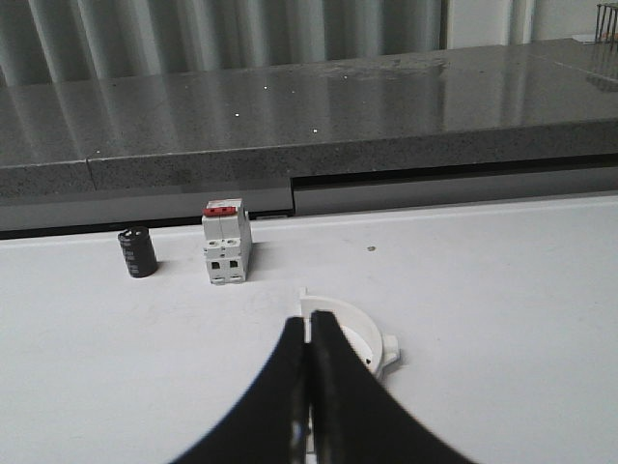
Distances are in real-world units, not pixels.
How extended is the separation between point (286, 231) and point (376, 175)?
0.134m

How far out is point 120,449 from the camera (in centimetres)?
31.6

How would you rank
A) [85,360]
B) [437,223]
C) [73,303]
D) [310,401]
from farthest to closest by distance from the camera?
[437,223] > [73,303] > [85,360] > [310,401]

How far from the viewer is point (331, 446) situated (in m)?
0.069

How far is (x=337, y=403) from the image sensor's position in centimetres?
7.6

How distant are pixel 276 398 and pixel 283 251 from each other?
0.448 metres

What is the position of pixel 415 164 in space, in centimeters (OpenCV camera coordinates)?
(12.9, -6.6, 55.9)

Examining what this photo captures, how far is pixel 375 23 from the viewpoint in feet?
3.318

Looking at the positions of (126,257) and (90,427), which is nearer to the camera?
(90,427)

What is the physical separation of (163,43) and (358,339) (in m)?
0.862

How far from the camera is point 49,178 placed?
22.04 inches

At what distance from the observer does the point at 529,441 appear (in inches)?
11.67

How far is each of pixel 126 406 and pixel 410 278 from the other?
10.58 inches

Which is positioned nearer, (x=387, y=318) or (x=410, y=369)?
(x=410, y=369)

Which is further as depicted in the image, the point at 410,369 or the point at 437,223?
the point at 437,223

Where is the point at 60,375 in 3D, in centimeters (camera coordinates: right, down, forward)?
(-19.6, 12.4, 38.4)

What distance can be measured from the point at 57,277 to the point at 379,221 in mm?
365

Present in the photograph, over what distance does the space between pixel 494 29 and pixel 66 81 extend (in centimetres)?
94.2

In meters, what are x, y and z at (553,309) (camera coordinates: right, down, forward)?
(0.209, 0.075, 0.404)

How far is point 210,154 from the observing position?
21.67 inches

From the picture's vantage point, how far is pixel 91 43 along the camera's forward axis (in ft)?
3.313

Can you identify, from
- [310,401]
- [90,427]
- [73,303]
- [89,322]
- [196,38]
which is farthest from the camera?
[196,38]

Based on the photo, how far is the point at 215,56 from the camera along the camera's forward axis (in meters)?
1.028
